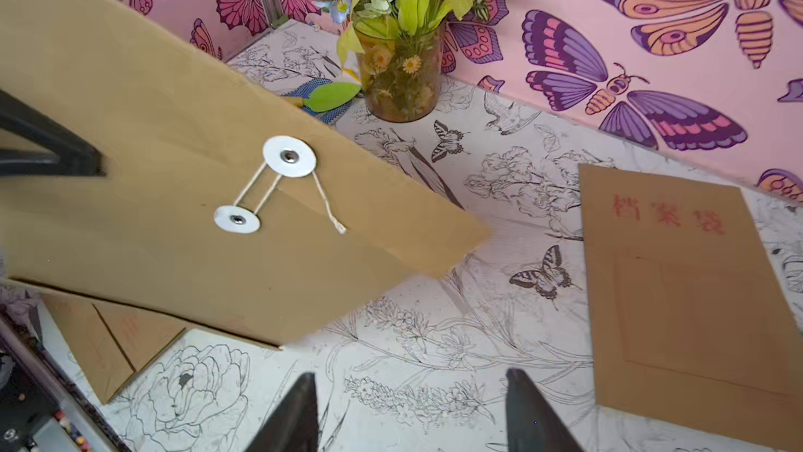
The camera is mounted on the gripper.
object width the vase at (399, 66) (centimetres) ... 14
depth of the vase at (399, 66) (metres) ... 0.60
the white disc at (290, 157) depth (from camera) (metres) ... 0.18
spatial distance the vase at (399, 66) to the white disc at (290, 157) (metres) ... 0.45
